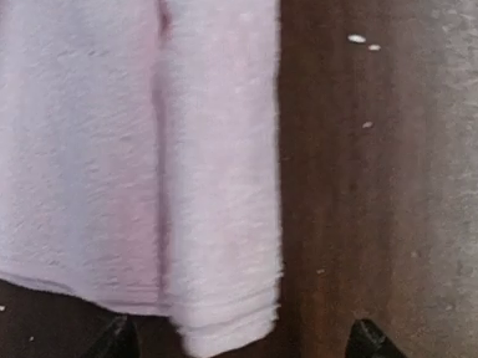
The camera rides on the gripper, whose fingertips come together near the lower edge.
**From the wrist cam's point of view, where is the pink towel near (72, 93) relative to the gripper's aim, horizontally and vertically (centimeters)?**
Left by 7.0cm / up by 3.1cm

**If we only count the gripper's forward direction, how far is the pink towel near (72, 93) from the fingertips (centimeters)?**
~9.0cm

